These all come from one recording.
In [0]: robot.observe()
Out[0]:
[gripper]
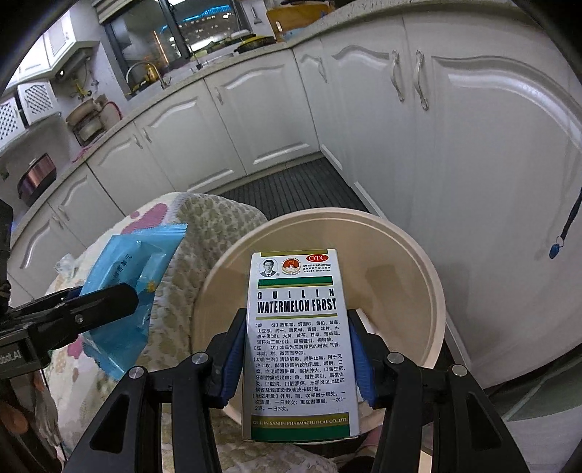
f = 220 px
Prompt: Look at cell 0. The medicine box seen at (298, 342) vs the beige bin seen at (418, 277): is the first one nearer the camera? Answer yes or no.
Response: yes

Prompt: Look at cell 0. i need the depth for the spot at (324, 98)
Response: 29.1 inches

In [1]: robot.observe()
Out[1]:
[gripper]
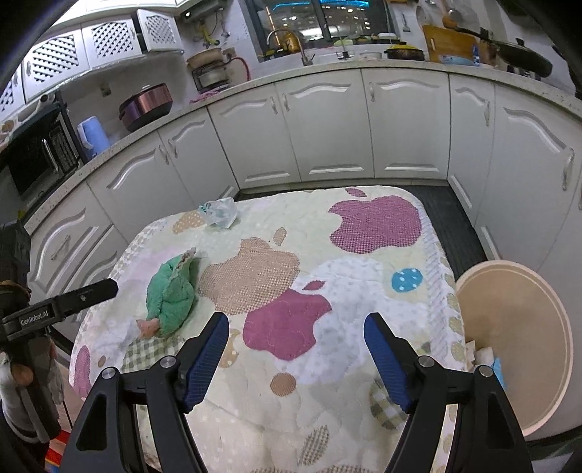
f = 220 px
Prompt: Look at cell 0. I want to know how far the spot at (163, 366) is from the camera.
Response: 5.8 inches

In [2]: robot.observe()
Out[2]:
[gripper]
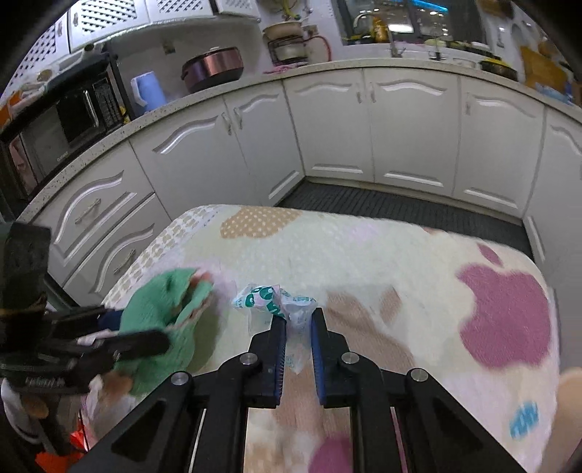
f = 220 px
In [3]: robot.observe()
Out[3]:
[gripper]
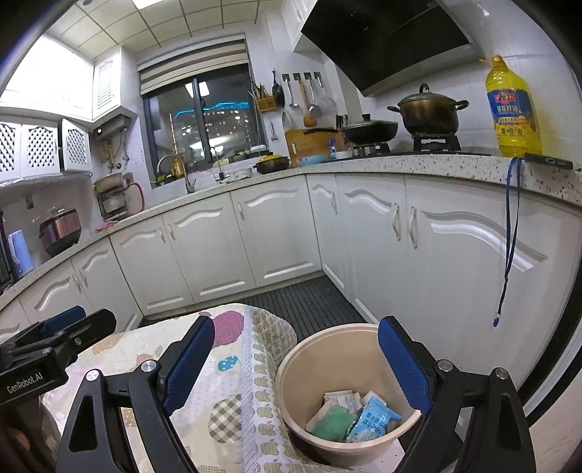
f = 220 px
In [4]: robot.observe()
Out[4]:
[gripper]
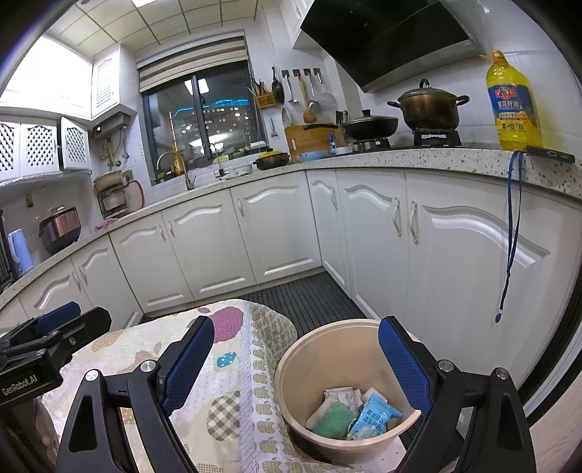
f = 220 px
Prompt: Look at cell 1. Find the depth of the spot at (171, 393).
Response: 2.2 inches

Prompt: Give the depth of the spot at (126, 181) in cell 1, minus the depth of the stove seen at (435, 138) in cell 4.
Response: 3.9 inches

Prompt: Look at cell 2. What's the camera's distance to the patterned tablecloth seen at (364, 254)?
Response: 8.6 inches

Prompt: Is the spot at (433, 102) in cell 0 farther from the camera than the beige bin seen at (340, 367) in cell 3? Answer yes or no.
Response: no

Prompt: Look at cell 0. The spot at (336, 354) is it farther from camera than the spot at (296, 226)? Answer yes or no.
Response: no

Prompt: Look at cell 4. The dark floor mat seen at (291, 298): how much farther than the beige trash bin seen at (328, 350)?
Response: 36.3 inches

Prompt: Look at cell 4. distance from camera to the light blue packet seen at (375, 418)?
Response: 13.7 inches

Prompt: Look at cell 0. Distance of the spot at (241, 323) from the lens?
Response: 4.1 inches

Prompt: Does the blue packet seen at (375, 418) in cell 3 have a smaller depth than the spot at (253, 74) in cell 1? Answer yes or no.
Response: yes

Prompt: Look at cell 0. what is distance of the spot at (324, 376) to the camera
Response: 3.4 inches

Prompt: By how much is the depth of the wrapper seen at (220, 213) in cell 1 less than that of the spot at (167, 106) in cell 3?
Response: 45.6 inches

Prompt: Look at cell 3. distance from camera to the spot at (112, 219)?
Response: 56.0 inches

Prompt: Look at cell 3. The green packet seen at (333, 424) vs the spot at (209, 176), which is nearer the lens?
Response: the green packet seen at (333, 424)

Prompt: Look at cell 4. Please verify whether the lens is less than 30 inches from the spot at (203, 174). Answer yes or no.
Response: no

